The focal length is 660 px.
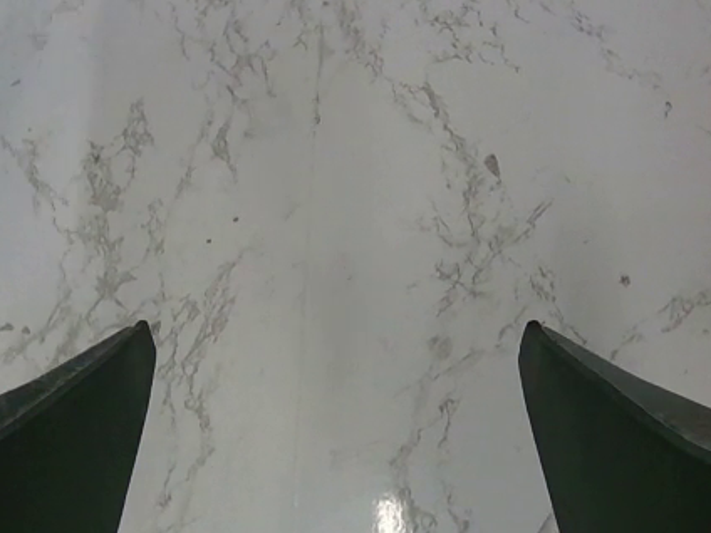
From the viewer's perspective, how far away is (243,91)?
45.5cm

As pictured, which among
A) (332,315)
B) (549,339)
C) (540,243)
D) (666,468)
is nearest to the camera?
(666,468)

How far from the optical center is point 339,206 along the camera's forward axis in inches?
15.55

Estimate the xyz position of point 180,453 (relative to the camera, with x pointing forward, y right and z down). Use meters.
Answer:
(0.381, -0.102, 0.109)

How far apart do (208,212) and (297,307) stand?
99 millimetres

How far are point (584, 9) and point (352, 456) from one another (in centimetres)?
28.4

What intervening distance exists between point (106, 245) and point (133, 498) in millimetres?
173

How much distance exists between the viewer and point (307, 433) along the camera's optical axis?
1.168ft

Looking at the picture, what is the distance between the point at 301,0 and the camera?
1.521 feet

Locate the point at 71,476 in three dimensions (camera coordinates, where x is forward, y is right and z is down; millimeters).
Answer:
(105, -46, 34)

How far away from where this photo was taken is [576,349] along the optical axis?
129mm

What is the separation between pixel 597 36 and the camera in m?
0.37

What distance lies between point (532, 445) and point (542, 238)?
4.11 inches

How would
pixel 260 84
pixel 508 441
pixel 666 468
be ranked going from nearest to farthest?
1. pixel 666 468
2. pixel 508 441
3. pixel 260 84

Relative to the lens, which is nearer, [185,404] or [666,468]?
[666,468]

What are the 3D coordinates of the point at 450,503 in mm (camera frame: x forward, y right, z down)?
(318, 45, 114)

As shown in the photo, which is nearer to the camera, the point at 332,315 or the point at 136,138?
the point at 332,315

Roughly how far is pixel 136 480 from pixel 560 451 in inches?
12.72

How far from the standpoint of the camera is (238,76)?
46.2cm

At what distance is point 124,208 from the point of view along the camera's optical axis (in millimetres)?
461

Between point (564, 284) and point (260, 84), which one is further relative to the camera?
point (260, 84)

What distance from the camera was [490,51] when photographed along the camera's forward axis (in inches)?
15.41

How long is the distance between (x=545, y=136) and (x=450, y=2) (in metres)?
0.12
